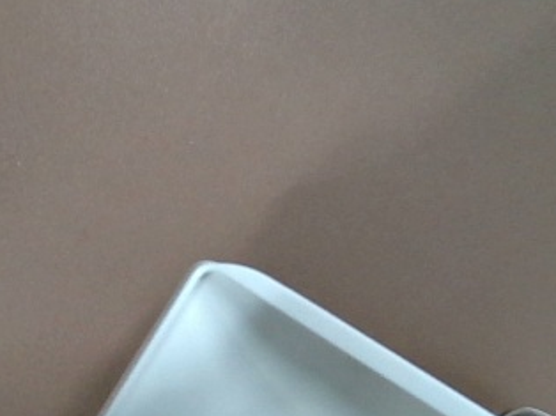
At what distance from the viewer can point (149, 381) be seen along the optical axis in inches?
8.63

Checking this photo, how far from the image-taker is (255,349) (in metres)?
0.227

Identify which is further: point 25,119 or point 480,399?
point 480,399

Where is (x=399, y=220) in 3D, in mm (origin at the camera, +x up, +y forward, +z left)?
(-5, 251, -42)

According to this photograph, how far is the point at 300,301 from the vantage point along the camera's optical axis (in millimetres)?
231

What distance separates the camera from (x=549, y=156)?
0.263 meters

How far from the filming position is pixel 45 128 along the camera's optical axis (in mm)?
222

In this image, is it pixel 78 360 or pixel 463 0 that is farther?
pixel 463 0

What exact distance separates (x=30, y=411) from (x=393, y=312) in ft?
0.439

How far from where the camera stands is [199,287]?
0.739 feet

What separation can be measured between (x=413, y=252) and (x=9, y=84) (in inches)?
5.92

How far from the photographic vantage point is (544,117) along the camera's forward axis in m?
0.262

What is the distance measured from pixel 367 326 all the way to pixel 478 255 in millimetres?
48

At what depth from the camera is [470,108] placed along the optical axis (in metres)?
0.255

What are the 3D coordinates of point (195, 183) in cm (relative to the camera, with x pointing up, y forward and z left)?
(0.8, 23.4, 2.8)

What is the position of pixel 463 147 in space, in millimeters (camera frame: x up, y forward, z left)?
(20, 255, -63)

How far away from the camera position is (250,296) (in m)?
0.228

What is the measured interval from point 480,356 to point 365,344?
5.7cm

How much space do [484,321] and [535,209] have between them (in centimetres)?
4.4

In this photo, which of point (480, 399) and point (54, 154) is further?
point (480, 399)

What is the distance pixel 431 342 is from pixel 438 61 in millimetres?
99
